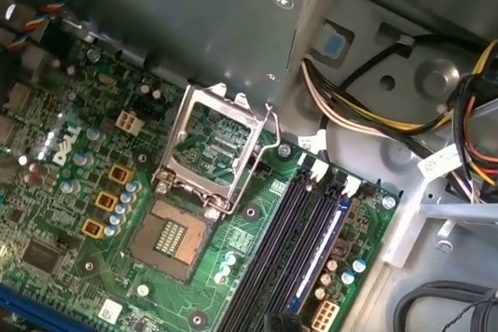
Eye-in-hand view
Question: How wide must the gripper open to fit around the CPU socket @ (171, 233)? [cm]
Answer: Approx. 4.0 cm.

Question: Camera-to-white power connector @ (324, 313) range? [cm]
Answer: Approx. 21.8 cm.

Question: Estimate the distance that separates the CPU socket @ (171, 233) and the white power connector @ (324, 313). [cm]
Answer: Approx. 10.4 cm.

